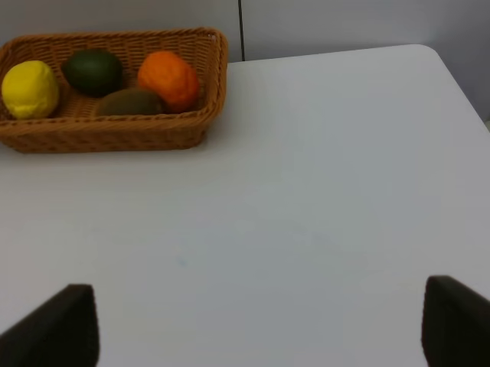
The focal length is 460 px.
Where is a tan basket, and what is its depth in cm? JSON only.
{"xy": [73, 130], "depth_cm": 50.0}
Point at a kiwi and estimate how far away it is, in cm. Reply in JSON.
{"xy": [132, 101], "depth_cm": 53.3}
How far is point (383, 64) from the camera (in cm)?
66.7
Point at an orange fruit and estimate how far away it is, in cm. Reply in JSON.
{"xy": [164, 73], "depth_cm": 54.9}
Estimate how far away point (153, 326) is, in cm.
40.7
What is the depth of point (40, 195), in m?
0.527
